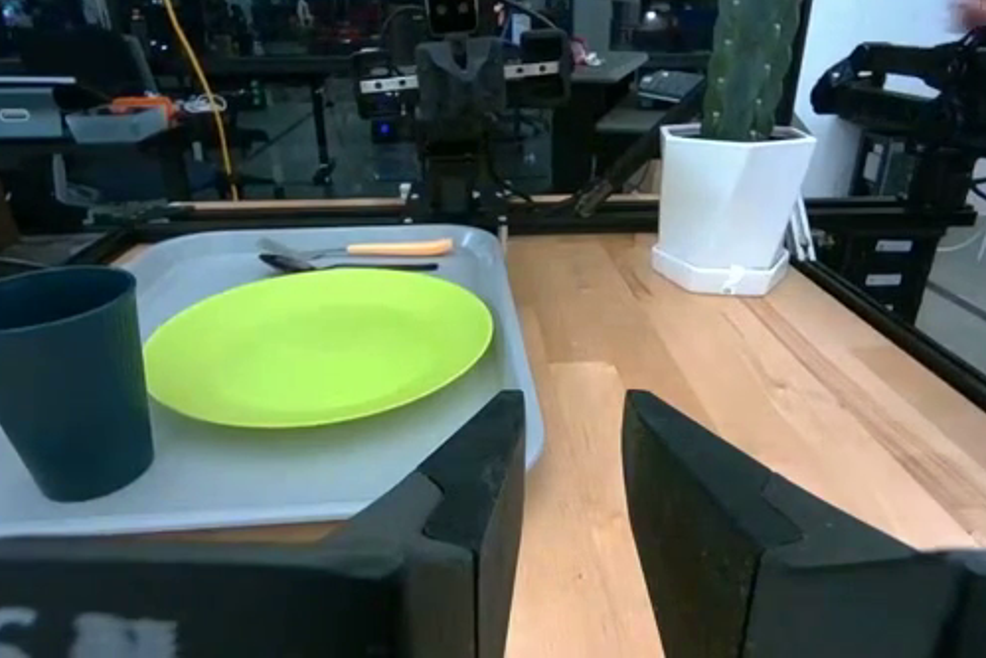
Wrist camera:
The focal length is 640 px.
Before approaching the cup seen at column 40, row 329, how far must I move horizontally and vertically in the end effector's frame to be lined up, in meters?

0.221 to the left and 0.049 down

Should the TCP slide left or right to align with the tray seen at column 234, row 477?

left

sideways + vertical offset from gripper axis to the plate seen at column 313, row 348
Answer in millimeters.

161 to the left and 136 down

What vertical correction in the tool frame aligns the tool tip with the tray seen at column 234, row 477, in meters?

0.151 down

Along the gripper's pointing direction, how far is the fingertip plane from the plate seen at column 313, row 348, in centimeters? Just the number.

34.3

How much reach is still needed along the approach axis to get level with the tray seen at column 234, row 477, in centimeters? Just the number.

20.1

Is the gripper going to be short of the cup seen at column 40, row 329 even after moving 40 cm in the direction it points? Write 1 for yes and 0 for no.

0

